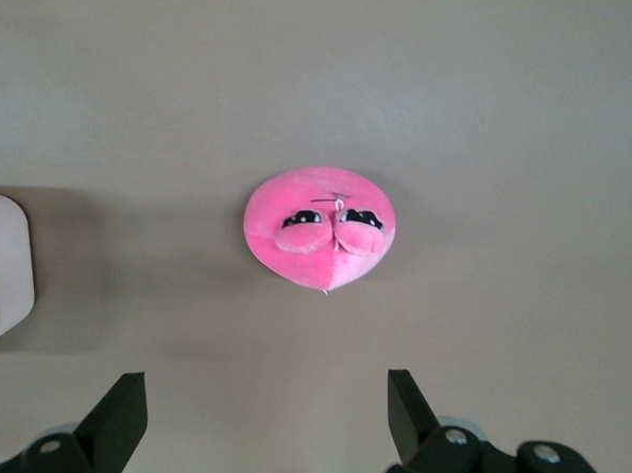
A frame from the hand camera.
How far should the end effector advance along its axis to be level with the toy at (319, 223) in millimetres? No need to be exact.
Answer:
256mm
Horizontal alignment with the toy at (319, 223) requires moving which way, left or right?
Answer:
right
How far above or below the gripper's pointing line is the toy at (319, 223) in the wrist camera image in millimetres? No need to be exact.
Answer:
up: 35mm
